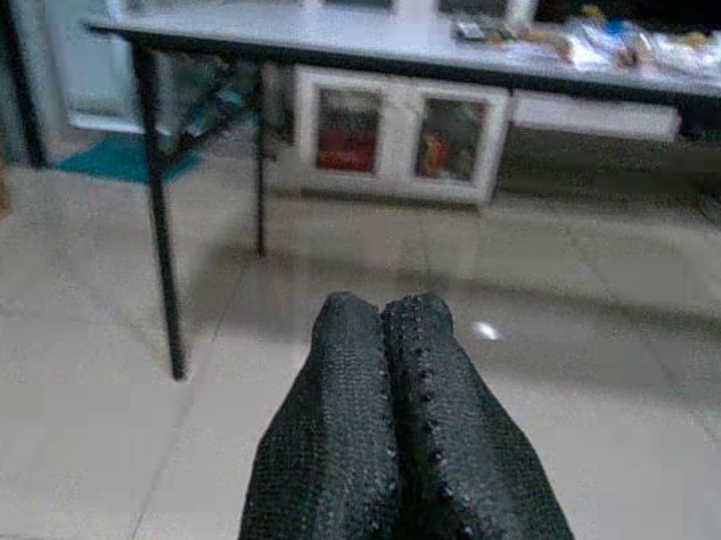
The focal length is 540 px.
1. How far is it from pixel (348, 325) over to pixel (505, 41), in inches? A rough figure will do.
36
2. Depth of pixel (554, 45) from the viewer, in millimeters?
808
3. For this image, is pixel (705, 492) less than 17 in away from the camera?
Nope
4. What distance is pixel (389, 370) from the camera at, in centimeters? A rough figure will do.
7
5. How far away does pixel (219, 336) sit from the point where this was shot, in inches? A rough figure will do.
46
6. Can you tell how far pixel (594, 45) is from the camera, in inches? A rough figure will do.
32
